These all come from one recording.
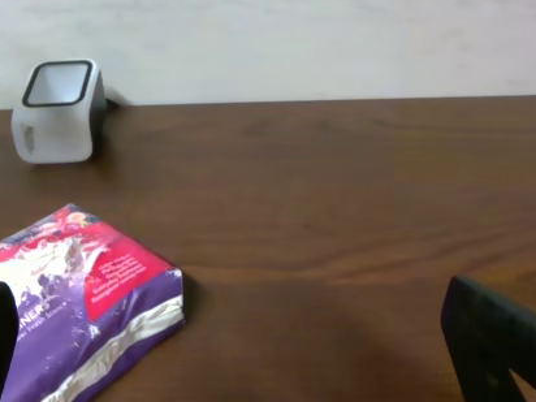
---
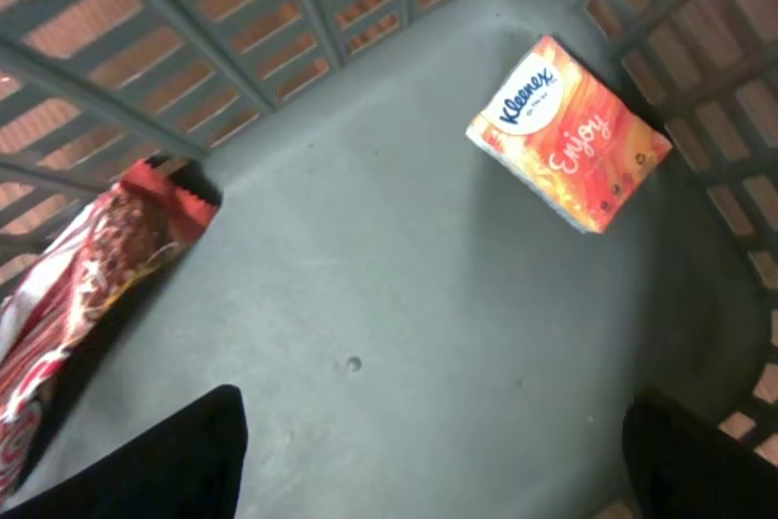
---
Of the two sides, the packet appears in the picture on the right.
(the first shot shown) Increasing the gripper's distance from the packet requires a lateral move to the right.
